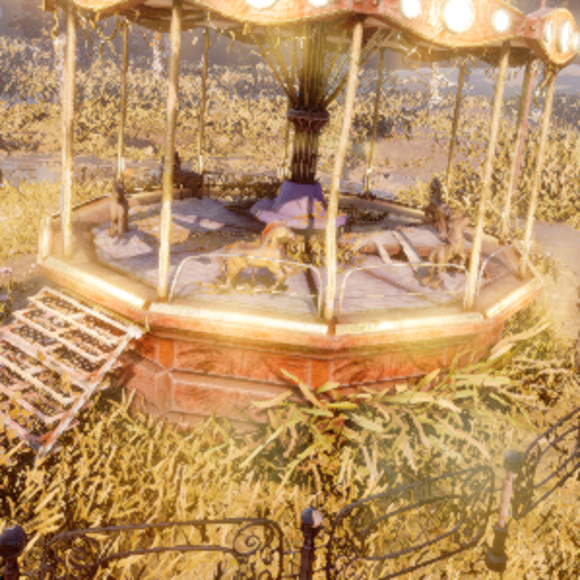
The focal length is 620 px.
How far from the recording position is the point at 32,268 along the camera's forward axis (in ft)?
40.3

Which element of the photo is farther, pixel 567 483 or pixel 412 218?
pixel 412 218

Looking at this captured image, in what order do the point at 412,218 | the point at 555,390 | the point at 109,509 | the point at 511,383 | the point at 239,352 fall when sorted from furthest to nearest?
1. the point at 412,218
2. the point at 555,390
3. the point at 511,383
4. the point at 239,352
5. the point at 109,509

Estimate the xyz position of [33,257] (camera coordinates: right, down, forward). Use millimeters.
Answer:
(-4908, -771, 12709)

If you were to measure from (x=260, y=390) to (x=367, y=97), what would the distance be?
62471 mm

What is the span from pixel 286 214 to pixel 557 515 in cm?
560

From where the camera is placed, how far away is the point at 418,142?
2851cm

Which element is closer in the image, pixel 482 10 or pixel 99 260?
pixel 482 10

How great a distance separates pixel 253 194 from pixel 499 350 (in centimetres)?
688

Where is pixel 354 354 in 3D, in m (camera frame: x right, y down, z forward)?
(0.77, 0.68, 7.34)

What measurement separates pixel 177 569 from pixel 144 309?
99.9 inches

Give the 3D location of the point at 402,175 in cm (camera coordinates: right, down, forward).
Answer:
(510, -522, 2692)

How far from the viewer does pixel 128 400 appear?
27.0ft

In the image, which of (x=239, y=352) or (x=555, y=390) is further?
(x=555, y=390)

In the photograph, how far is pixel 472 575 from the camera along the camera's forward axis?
20.3 ft

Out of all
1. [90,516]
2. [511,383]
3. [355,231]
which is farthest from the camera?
[355,231]

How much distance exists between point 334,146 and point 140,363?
2163 centimetres

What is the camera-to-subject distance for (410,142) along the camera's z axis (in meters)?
28.5

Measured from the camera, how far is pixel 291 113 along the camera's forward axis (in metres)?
9.62

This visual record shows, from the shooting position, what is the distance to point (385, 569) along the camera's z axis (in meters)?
5.99

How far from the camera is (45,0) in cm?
766

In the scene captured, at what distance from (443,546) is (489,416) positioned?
2.20 metres

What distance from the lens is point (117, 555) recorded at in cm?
477
